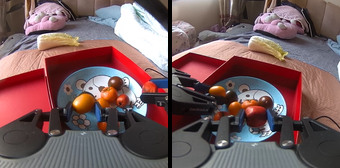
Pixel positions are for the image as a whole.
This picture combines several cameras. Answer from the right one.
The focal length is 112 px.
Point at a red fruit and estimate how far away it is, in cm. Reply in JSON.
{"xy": [255, 115], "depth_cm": 13.7}
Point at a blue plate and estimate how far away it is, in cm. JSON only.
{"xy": [277, 95], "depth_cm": 28.8}
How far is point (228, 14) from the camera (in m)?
1.37
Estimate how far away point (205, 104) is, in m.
0.14
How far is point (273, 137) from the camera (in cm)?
21.5
